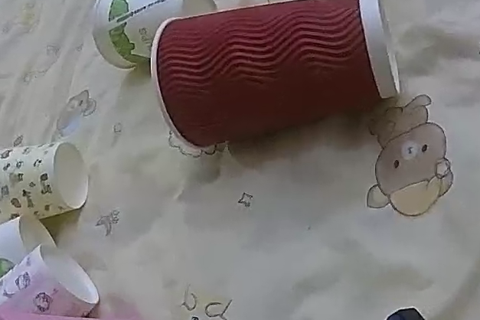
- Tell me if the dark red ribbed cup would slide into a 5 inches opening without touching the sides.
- yes
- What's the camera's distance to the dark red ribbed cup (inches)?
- 9.8 inches
